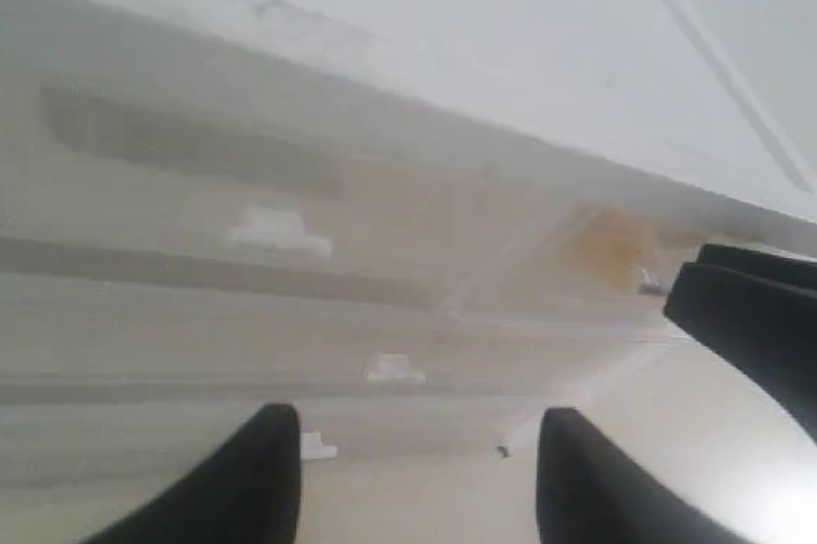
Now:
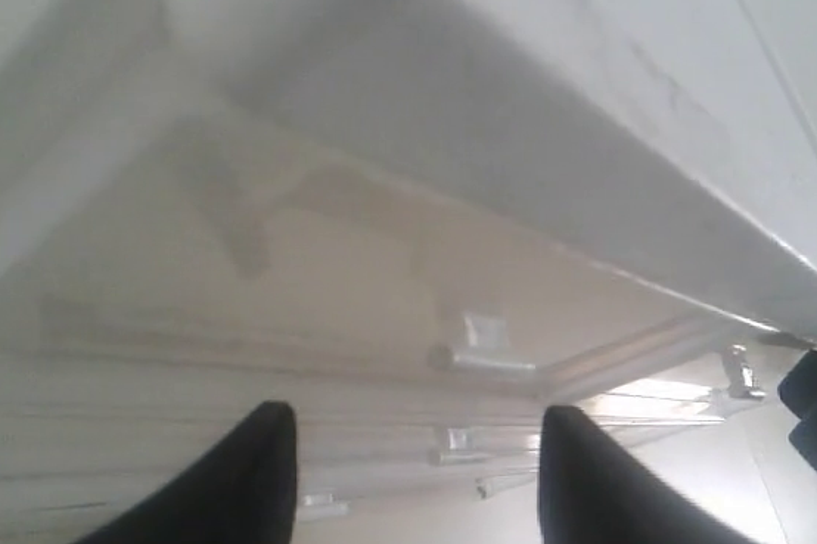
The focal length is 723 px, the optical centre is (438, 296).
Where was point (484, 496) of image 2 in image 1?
[506, 454]
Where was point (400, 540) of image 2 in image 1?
[417, 491]
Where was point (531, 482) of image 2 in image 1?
hidden
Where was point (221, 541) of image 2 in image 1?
on the gripper
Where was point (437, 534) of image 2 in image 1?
[456, 487]
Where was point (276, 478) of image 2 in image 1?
on the gripper
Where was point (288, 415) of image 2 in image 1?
on the gripper
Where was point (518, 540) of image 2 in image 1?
hidden
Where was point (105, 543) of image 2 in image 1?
on the gripper
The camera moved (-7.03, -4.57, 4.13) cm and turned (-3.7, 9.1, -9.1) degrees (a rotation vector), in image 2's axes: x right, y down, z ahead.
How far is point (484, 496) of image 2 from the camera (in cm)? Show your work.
In image 1: (506, 454)
Lens distortion: small
With the camera's turn undone = (506, 454) rotated by (3.7, -9.1, 9.1) degrees = (369, 405)
Parallax in x = 369 - 484 = -115 px
Pixels from centre = 369 - 438 = -69 px
Depth = (focal length · move right - pixels from centre · move ahead) / parallax = (723 · (-7.03) - (-69) · 4.13) / (-115) = (-5082.69 - (-284.97)) / (-115) = -4797.72 / (-115) = 41.7 cm
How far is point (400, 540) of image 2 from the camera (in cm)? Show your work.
In image 1: (417, 491)
Lens distortion: small
With the camera's turn undone = (417, 491) rotated by (3.7, -9.1, 9.1) degrees = (275, 430)
Parallax in x = 275 - 400 = -125 px
Pixels from centre = 275 - 438 = -163 px
Depth = (focal length · move right - pixels from centre · move ahead) / parallax = (723 · (-7.03) - (-163) · 4.13) / (-125) = (-5082.69 - (-673.19)) / (-125) = -4409.5 / (-125) = 35.3 cm
